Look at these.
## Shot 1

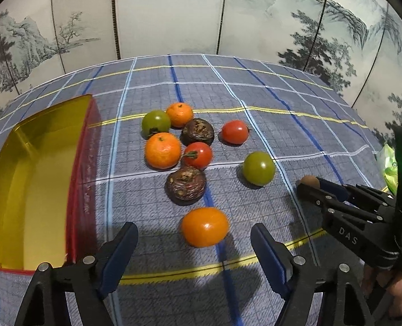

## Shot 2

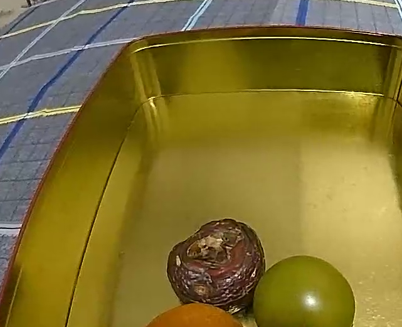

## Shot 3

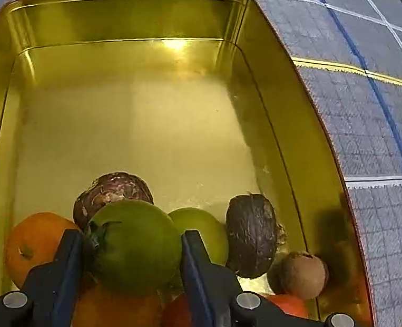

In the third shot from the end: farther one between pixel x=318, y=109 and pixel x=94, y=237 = pixel x=318, y=109
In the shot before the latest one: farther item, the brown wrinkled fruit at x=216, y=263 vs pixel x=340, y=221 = pixel x=340, y=221
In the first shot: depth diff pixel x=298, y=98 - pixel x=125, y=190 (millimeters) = 190
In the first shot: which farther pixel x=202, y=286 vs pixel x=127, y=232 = pixel x=202, y=286
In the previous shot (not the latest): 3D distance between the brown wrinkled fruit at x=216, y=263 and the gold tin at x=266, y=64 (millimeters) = 143
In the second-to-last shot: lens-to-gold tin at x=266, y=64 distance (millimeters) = 235
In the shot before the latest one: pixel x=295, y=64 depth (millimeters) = 232
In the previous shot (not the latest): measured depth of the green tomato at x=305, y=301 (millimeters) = 112
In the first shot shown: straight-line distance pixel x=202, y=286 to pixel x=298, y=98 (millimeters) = 429
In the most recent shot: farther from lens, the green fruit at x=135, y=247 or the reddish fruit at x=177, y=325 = reddish fruit
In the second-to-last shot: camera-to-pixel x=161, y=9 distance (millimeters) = 406
